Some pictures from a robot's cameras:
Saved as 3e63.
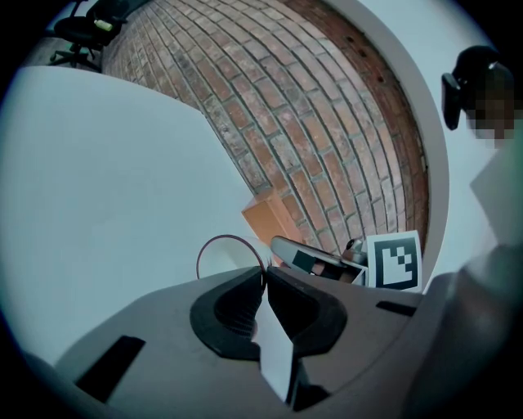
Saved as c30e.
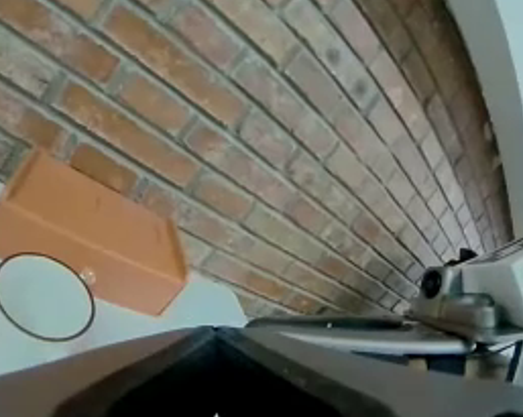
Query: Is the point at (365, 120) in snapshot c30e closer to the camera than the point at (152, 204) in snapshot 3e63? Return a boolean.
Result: False
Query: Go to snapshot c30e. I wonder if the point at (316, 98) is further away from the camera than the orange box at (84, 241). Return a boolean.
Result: True
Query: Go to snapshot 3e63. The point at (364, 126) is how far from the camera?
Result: 27.8 cm.
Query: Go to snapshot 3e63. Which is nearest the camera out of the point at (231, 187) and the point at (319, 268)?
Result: The point at (319, 268).
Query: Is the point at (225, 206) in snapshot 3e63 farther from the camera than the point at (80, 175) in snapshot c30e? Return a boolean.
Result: False
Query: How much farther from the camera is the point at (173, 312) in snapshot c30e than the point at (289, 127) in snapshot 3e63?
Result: 9.7 cm.
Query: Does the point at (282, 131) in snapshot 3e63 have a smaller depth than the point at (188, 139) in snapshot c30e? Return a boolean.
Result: True
